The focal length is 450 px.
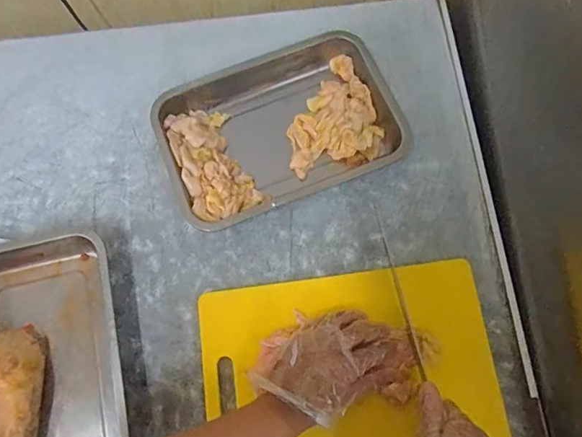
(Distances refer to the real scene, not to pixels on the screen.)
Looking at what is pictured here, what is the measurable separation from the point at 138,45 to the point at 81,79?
103 mm

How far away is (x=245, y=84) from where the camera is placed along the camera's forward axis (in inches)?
25.94

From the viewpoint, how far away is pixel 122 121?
2.186 ft

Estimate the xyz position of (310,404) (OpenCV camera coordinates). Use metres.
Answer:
(0.021, 0.199, 0.481)

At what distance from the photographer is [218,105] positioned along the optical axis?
0.659m

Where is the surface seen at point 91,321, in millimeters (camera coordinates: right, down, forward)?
(-259, 135, 585)

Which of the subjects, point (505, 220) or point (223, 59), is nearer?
point (505, 220)

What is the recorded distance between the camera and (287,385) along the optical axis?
0.501 m

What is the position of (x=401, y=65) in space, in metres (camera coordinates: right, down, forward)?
(0.169, -0.234, 0.689)

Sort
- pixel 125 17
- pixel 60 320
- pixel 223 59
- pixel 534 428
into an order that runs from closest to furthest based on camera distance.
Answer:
pixel 534 428 → pixel 60 320 → pixel 223 59 → pixel 125 17

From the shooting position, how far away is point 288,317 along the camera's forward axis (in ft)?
1.878

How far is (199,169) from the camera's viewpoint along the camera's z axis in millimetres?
599

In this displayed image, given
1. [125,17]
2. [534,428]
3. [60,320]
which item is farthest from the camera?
[125,17]

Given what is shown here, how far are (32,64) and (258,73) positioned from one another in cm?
37.6

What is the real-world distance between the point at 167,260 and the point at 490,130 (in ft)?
1.592

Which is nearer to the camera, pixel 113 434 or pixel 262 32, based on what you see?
pixel 113 434

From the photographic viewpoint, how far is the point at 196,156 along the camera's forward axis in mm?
606

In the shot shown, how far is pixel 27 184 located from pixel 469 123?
0.641m

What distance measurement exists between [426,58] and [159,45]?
41.3 centimetres

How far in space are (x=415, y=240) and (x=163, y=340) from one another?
0.351 metres

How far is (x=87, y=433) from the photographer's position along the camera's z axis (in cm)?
55.4

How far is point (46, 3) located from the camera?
0.957 metres
